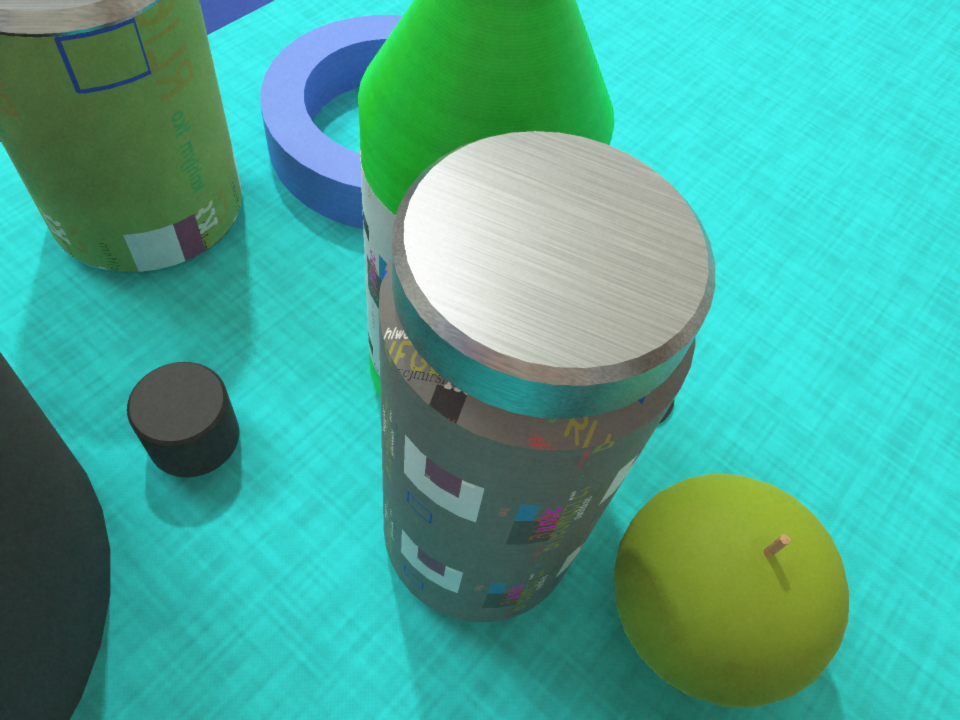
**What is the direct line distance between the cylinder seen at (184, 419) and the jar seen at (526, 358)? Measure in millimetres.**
Approximately 156 mm.

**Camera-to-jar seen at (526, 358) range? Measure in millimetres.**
Approximately 121 mm.

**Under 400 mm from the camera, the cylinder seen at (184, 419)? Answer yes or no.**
yes

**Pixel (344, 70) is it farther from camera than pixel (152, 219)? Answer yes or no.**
yes

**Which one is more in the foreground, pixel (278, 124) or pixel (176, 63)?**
It looks like pixel (176, 63) is nearer.

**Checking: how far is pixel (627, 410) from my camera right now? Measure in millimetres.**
About 137 mm from the camera.

